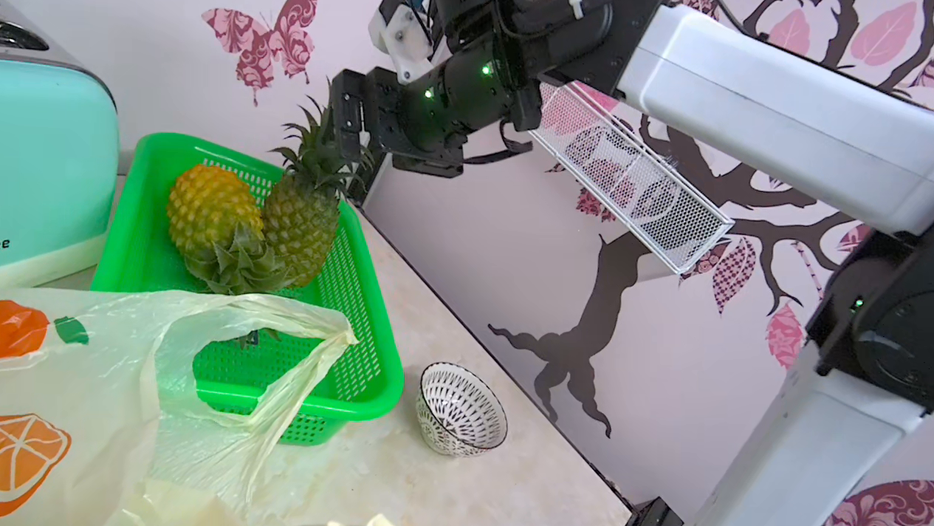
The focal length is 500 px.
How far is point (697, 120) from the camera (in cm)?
30.3
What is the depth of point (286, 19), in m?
0.698
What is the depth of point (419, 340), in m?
0.713
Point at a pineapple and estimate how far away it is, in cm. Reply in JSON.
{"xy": [213, 213], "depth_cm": 53.4}
